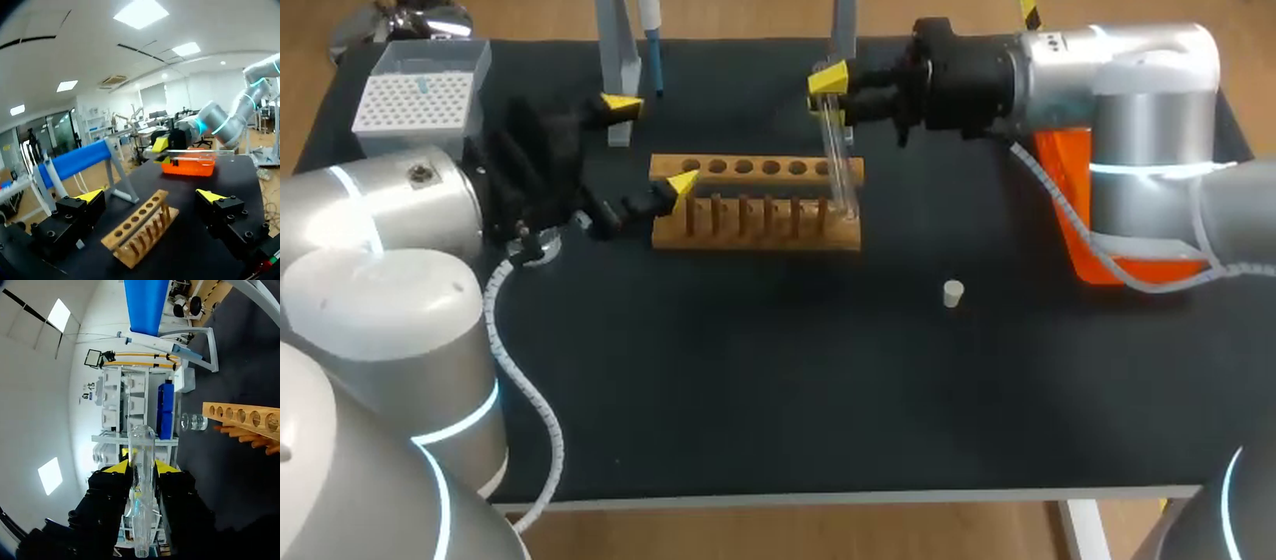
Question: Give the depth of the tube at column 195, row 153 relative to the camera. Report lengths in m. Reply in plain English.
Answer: 0.22m.

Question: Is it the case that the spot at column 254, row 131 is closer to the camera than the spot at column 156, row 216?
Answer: No.

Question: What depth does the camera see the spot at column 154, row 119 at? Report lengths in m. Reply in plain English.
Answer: Somewhere near 5.88m.

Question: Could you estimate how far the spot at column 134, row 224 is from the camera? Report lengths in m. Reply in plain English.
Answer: Close to 0.25m.

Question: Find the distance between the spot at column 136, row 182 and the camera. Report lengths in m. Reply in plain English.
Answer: 0.61m.

